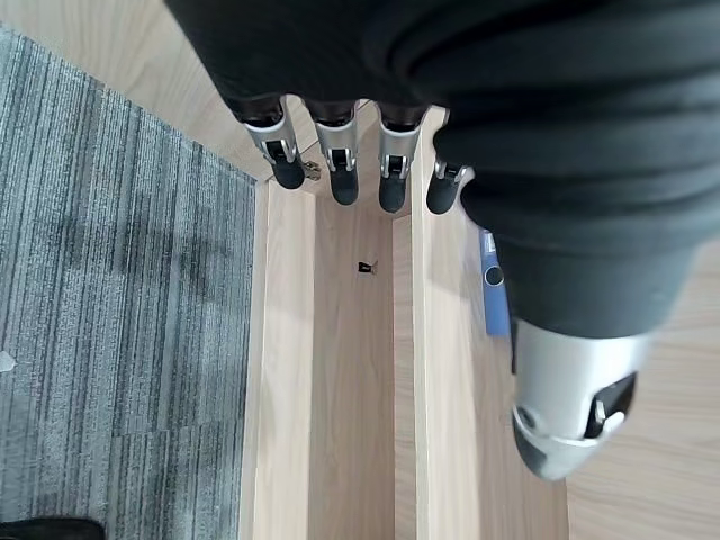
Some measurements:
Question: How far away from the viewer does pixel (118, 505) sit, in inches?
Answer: 21.4 in

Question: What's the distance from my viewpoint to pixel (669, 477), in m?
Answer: 0.473 m

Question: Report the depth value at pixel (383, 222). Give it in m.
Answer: 0.880 m

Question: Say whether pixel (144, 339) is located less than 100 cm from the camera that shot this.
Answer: Yes

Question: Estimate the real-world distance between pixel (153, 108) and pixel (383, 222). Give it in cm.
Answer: 50.9 cm

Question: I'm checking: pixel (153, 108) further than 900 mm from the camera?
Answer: No

